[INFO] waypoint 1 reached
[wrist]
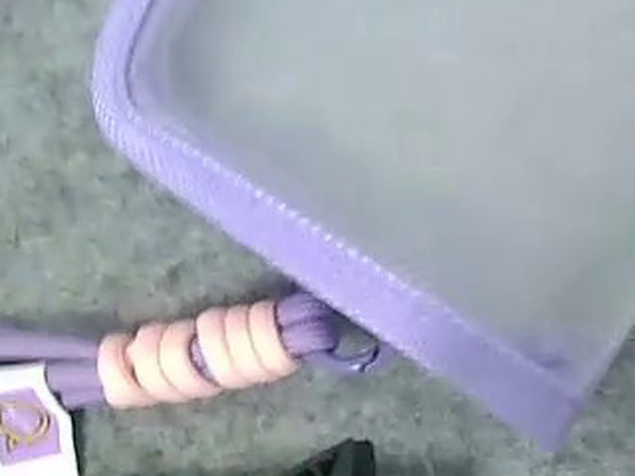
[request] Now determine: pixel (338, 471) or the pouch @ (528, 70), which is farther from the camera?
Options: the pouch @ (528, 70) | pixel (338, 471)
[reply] the pouch @ (528, 70)
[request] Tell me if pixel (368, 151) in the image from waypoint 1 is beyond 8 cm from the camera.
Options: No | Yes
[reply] Yes
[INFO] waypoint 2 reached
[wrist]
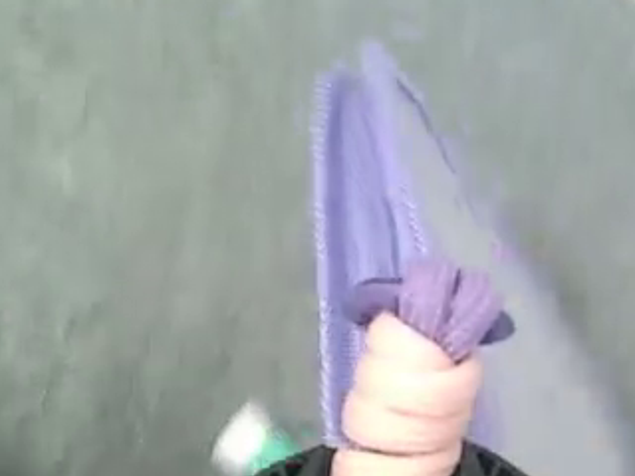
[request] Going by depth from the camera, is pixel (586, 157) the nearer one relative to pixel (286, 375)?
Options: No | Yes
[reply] No
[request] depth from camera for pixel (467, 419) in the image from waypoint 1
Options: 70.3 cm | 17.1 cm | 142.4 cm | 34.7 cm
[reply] 17.1 cm
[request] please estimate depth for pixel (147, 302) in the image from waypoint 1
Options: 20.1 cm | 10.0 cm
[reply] 20.1 cm
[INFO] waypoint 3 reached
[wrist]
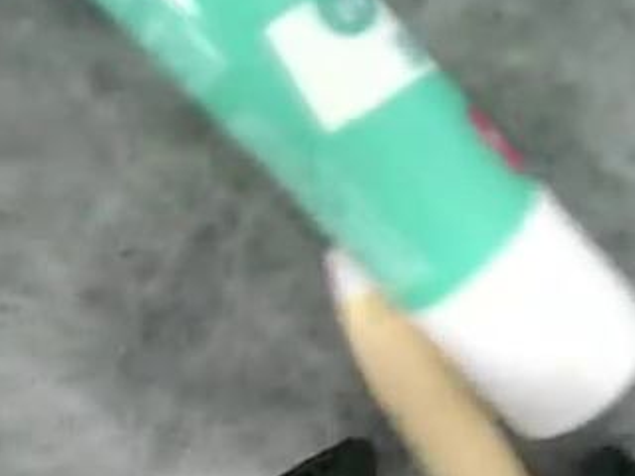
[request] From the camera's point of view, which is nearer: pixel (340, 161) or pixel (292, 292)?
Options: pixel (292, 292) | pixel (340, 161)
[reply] pixel (340, 161)
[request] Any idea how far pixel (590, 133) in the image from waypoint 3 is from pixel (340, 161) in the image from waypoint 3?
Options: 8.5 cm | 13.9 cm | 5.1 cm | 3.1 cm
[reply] 3.1 cm
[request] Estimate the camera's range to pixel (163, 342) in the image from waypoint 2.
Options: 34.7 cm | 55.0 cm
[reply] 34.7 cm
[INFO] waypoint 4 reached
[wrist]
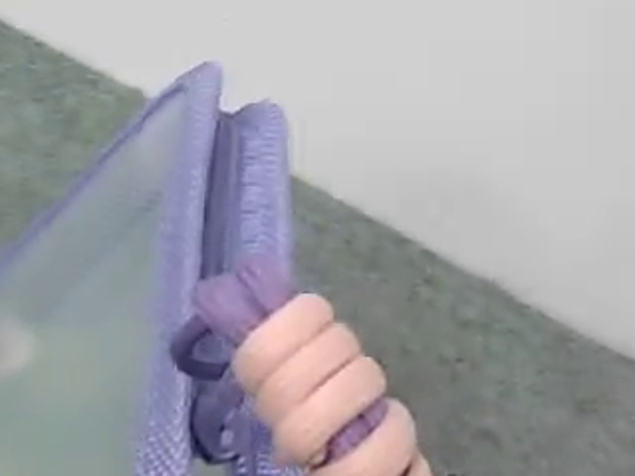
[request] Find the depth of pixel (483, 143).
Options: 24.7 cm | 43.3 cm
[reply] 43.3 cm
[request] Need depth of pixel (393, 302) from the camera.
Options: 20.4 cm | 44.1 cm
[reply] 44.1 cm
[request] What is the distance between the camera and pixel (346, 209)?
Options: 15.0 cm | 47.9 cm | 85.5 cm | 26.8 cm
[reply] 47.9 cm
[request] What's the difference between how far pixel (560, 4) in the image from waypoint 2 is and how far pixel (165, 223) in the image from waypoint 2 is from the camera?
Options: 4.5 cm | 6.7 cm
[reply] 6.7 cm
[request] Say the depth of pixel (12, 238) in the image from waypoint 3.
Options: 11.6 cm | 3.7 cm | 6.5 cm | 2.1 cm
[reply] 11.6 cm
